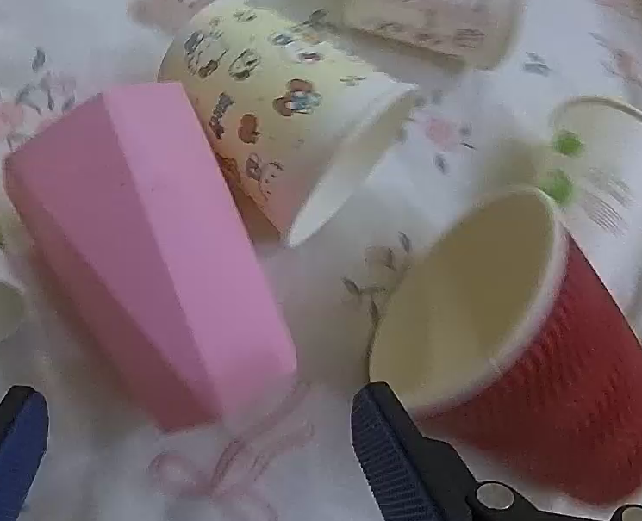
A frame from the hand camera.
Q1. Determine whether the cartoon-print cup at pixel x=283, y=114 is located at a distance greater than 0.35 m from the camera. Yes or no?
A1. No

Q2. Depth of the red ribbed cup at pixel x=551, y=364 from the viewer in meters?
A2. 0.138 m

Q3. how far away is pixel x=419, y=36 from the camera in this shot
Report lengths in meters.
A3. 0.218 m

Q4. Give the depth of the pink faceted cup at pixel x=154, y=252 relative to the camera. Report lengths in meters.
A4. 0.132 m

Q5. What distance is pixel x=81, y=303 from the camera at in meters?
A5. 0.139 m

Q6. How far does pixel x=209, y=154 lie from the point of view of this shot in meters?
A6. 0.153 m

